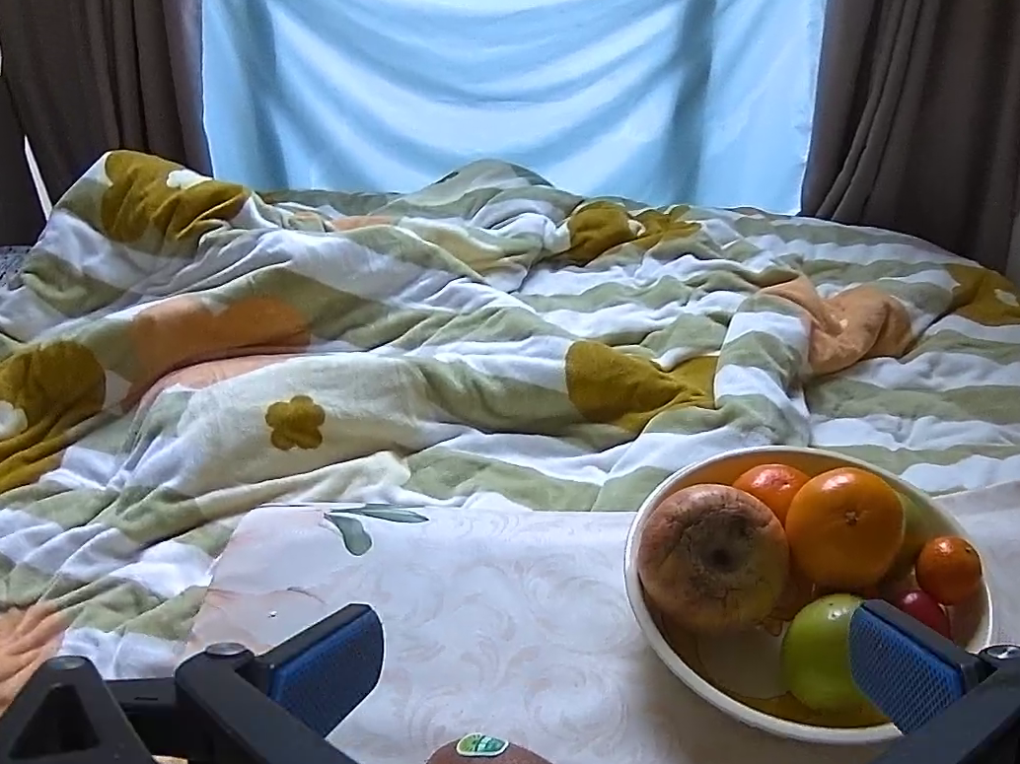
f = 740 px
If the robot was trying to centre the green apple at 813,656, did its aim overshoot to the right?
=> no
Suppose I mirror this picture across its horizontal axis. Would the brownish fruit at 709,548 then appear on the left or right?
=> right
